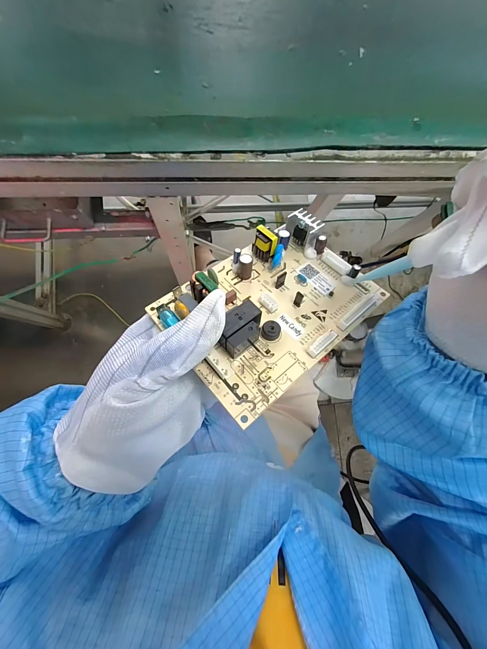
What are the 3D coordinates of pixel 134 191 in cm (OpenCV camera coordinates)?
(-13.1, -16.0, 32.4)

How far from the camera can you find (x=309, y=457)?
39.0cm

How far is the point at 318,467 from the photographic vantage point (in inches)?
15.42

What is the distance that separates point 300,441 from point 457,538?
0.687 feet

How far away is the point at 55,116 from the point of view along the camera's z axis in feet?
0.871

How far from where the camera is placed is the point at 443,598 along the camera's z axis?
0.188 metres

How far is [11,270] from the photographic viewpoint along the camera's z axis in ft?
3.549

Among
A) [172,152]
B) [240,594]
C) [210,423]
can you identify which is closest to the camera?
[240,594]

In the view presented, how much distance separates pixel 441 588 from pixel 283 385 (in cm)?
19.9

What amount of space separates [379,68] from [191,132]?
0.249 metres

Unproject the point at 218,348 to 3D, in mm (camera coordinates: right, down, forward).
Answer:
(-16, 15, 166)

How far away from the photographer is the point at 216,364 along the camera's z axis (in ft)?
0.513

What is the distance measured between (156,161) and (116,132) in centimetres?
4.6

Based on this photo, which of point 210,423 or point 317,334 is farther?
point 210,423

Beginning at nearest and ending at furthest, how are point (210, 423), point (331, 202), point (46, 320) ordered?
point (210, 423) < point (331, 202) < point (46, 320)

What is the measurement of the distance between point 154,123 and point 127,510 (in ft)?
1.132

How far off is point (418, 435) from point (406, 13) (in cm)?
49.8

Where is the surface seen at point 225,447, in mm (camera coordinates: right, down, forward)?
(-23, 159, 348)

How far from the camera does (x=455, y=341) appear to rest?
132 mm

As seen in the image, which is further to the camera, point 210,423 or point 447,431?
point 210,423

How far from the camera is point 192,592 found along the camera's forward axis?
16.5 centimetres

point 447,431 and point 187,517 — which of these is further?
point 187,517

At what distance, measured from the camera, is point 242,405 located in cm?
14.9
